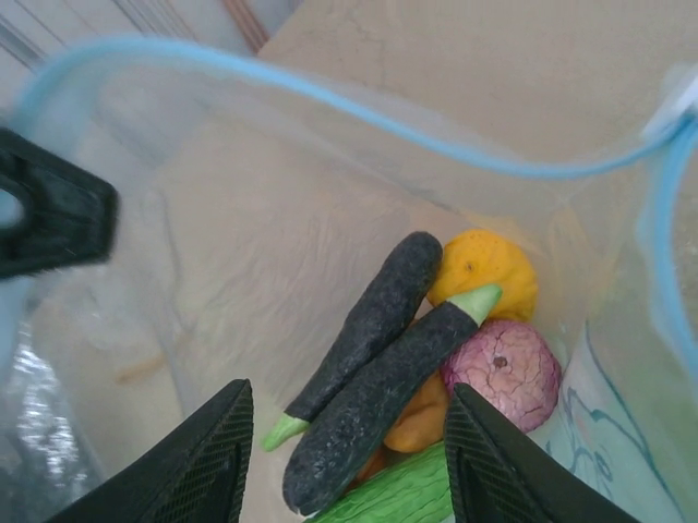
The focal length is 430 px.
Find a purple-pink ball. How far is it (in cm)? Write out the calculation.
Location: (504, 371)
Opposite edges: (462, 344), (557, 395)
Span in the image = √((557 - 462)² + (395 - 344)²) = 108 px
Actual span ≈ 5.7 cm
Depth = focal length × actual span / span in the image = 430 × 5.7 / 108 = 22.7 cm
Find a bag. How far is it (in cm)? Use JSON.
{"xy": [218, 251], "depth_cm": 44.3}
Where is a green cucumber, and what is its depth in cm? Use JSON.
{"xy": [393, 496], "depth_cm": 23.8}
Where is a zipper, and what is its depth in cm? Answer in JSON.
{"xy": [331, 95], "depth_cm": 47.7}
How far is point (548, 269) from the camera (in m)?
0.32
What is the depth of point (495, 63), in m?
0.41
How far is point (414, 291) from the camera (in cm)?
26.2
